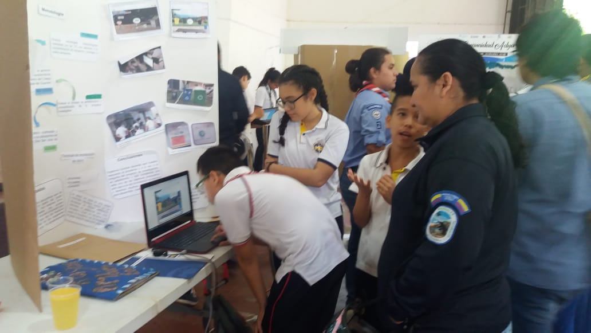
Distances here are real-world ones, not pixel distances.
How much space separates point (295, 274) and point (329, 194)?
564 mm

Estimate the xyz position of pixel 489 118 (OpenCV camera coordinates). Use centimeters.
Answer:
(50, -12, 108)

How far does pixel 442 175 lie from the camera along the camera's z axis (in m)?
0.92

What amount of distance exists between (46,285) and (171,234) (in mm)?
539

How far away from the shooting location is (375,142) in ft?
7.34

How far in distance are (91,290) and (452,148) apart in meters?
1.04

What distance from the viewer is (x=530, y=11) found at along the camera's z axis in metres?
6.20

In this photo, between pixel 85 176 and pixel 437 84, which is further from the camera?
pixel 85 176

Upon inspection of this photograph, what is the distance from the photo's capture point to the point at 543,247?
3.96 ft

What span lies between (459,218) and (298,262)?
677mm

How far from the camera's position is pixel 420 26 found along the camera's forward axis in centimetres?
684

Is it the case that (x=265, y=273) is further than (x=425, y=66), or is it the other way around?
(x=265, y=273)

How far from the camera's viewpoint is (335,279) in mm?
1533

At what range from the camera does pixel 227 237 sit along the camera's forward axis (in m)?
1.47

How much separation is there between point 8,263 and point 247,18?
14.2 feet

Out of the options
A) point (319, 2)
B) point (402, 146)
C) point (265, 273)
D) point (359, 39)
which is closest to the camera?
point (402, 146)

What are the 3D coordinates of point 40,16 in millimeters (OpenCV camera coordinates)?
(-892, -524, 1462)

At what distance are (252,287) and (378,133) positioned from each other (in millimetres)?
1122

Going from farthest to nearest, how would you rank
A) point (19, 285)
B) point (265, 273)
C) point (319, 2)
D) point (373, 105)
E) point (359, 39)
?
point (319, 2) → point (359, 39) → point (265, 273) → point (373, 105) → point (19, 285)

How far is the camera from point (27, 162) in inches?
39.7

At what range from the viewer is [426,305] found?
972 mm

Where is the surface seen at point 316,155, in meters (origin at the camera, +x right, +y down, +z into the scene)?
(0.10, -0.05, 1.87)

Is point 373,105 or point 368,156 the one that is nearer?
point 368,156
